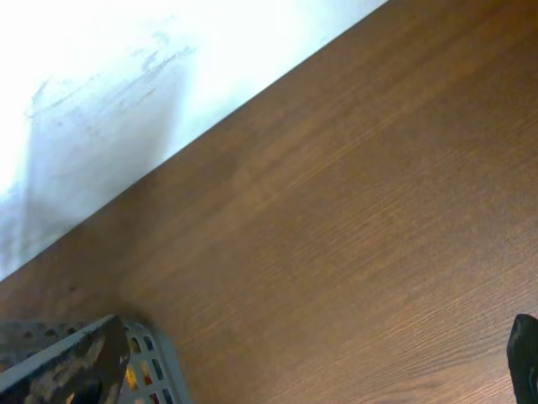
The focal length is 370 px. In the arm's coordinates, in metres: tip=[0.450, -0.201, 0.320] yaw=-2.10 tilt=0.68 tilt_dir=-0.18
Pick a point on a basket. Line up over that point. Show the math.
Basket: at (148, 365)
Spot straight below the gripper: (402, 291)
Error right in the image ≈ -0.297 m
Error up in the image ≈ -0.090 m
Image right, in the arm's axes = (cos(yaw), sin(yaw)) = (cos(-2.10), sin(-2.10)) = (-0.505, -0.863)
Image up, in the arm's axes = (-sin(yaw), cos(yaw)) = (0.863, -0.505)
Move = error right × image right + error up × image up = -0.297 × (-0.505, -0.863) + (-0.090) × (0.863, -0.505) = (0.072, 0.302) m
New position = tip + move = (0.450, -0.201) + (0.072, 0.302) = (0.522, 0.101) m
Length of the move = √(0.072² + 0.302²) = 0.310 m
Lined up before the move (within 0.02 m)? 0.310 ≥ 0.02, so no
